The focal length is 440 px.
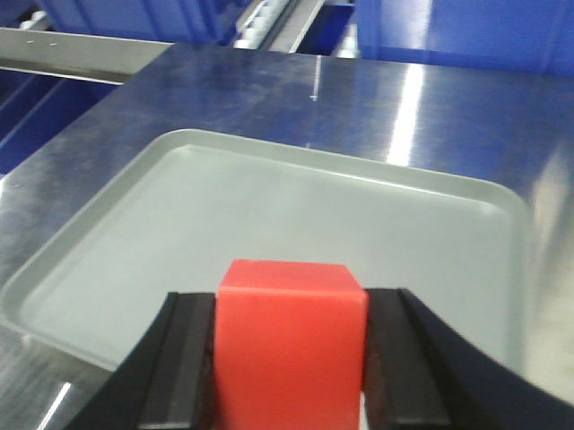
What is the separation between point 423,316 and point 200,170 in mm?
359

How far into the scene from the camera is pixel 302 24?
67.2cm

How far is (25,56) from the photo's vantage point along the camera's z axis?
0.73 m

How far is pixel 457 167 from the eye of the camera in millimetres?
393

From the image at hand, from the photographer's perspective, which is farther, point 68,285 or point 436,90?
point 436,90

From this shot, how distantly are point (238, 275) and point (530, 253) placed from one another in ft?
0.91

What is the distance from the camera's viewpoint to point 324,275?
0.11 meters

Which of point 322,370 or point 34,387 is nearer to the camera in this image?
point 322,370

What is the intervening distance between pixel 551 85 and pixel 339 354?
0.49 m

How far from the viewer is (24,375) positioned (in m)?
0.28

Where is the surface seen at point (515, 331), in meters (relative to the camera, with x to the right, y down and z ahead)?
(0.141, 0.080, 0.275)

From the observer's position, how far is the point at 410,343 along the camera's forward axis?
89mm

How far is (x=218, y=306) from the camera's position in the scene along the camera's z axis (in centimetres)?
9.7

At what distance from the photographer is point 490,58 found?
19.98 inches

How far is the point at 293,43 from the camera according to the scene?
0.64 meters

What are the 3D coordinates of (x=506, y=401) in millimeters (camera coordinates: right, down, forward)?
(32, 29, 65)

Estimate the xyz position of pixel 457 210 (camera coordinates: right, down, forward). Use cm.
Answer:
(13.9, 0.8, 35.9)

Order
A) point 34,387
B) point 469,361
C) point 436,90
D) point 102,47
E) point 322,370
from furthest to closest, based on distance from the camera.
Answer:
1. point 102,47
2. point 436,90
3. point 34,387
4. point 322,370
5. point 469,361

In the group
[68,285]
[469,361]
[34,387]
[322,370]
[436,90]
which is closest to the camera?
[469,361]

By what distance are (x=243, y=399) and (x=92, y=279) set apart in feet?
0.91

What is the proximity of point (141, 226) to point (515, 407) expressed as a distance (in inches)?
13.88

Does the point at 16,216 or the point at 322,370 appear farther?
the point at 16,216

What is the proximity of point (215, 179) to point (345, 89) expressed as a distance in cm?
19.6
